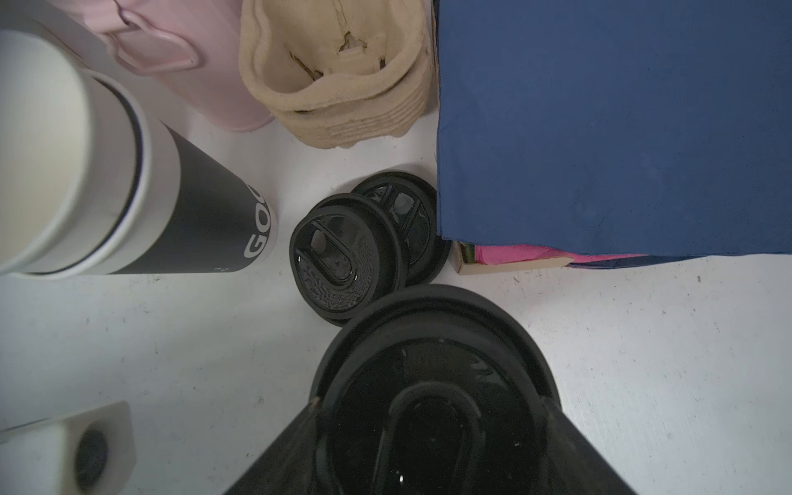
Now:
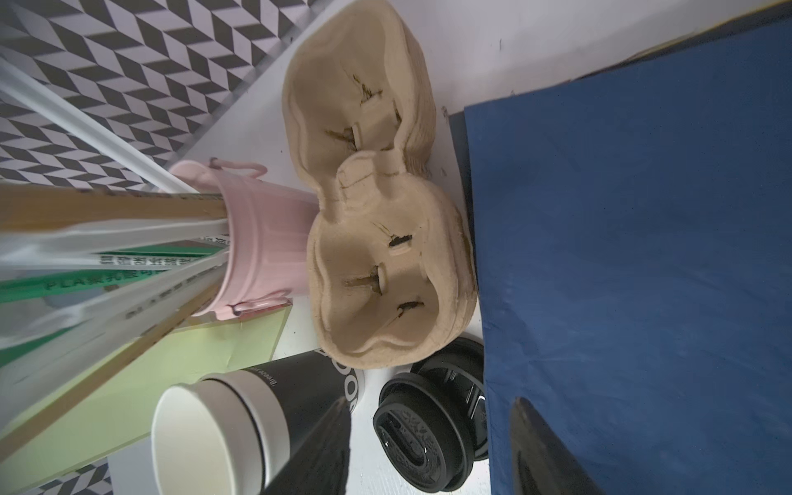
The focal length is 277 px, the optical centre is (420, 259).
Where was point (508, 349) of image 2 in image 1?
[462, 100]
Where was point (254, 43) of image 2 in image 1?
out of view
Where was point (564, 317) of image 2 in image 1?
[513, 68]
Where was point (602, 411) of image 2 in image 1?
[540, 143]
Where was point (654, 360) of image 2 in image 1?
[580, 97]
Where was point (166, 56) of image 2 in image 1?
out of view
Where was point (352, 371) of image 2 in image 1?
[267, 204]
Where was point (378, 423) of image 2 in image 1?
[297, 246]
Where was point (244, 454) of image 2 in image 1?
[112, 112]
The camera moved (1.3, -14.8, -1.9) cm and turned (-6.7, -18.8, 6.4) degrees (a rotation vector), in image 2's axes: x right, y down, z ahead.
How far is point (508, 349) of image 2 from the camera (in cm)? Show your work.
In image 1: (462, 100)
Lens distortion: small, but non-square pixels can throw off triangulation
Depth ≈ 14.7 cm
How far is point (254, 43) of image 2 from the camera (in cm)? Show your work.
In image 1: out of view, so can't triangulate
Depth ≈ 31.0 cm
